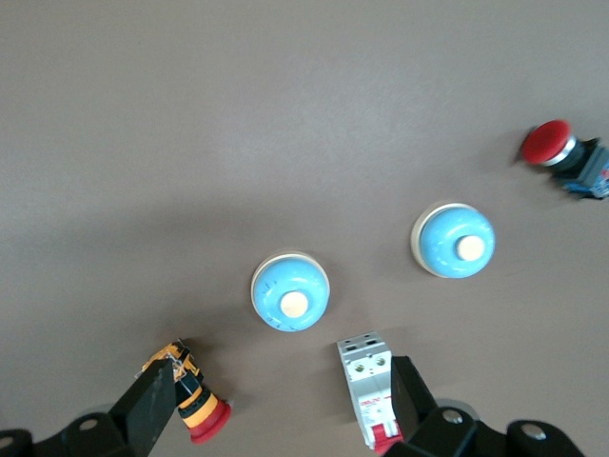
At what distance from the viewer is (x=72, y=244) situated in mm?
288

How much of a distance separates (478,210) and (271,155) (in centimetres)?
18.4

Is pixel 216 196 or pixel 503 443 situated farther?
pixel 216 196

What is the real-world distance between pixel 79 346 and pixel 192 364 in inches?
3.71

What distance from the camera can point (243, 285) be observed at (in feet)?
1.008

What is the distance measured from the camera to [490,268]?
0.328 m

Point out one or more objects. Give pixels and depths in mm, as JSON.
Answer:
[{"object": "circuit breaker", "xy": [368, 388], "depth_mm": 273}]

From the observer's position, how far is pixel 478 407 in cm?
34.7

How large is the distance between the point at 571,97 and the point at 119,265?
403 millimetres

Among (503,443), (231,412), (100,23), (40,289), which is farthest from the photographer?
(231,412)

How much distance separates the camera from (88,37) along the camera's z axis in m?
0.268

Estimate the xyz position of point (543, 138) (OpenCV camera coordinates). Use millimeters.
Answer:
(192, -74, 296)

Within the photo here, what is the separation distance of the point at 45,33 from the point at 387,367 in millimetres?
355

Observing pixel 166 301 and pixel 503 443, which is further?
pixel 166 301

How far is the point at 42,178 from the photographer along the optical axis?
0.278 metres

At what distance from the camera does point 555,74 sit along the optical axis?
30.7 cm

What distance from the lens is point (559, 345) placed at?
346mm

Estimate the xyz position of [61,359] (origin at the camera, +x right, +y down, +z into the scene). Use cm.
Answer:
(-20.1, 10.6, 30.0)
